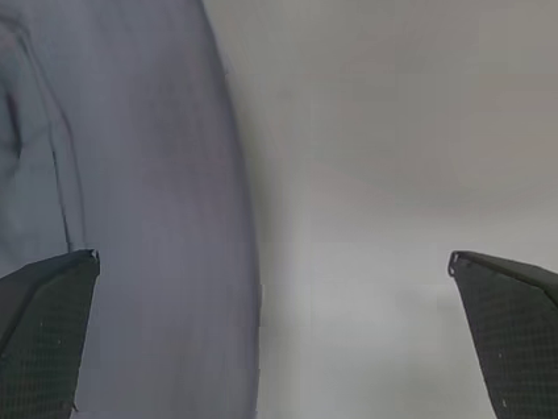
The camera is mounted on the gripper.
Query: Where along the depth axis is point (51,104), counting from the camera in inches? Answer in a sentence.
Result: The photo places point (51,104) at a depth of 6.9 in.
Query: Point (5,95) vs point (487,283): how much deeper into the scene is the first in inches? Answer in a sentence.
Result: The front-to-back separation from point (487,283) back to point (5,95) is 3.3 in.
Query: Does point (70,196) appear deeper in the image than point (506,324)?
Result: Yes
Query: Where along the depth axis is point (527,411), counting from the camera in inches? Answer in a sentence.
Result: The distance between the lens and point (527,411) is 3.2 in.
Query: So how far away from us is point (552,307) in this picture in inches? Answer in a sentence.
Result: Seen from the camera, point (552,307) lies at a depth of 3.0 in.
